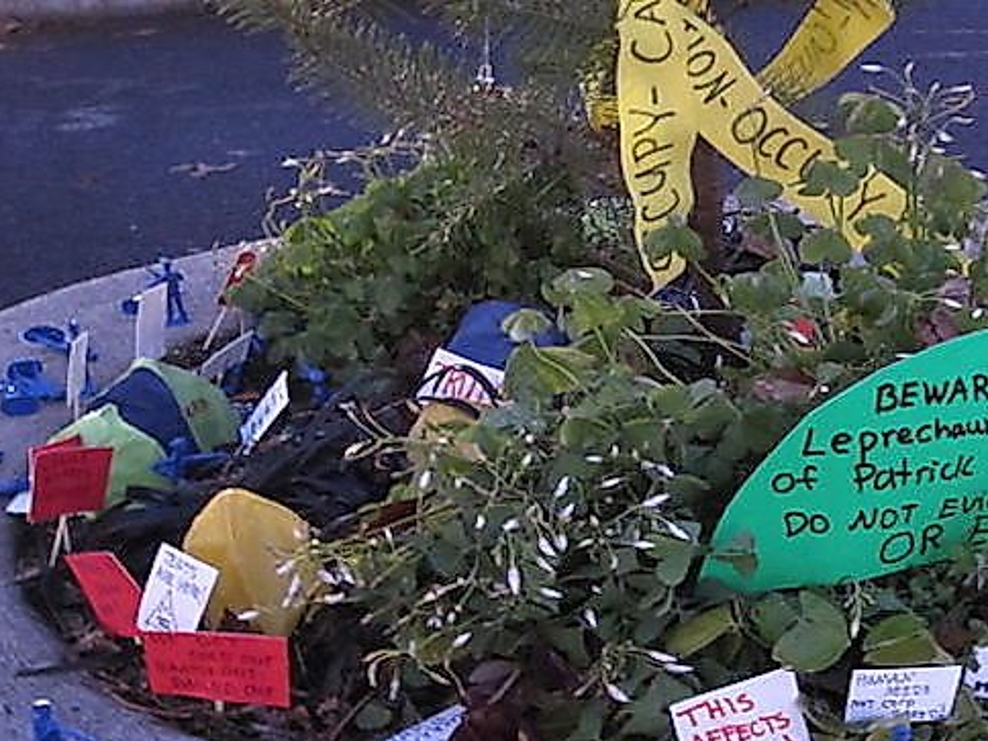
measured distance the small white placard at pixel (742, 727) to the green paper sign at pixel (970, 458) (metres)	0.2
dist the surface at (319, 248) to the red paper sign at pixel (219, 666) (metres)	0.5
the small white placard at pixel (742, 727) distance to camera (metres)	1.2
